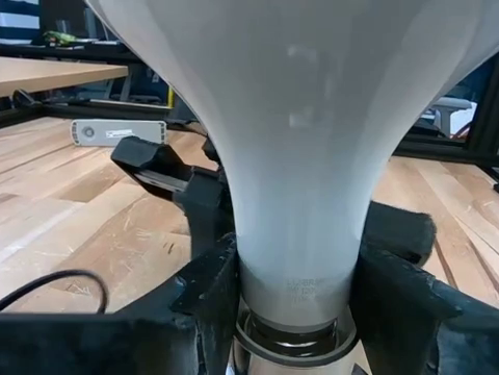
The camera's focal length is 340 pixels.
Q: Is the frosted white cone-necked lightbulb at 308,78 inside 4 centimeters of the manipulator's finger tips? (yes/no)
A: no
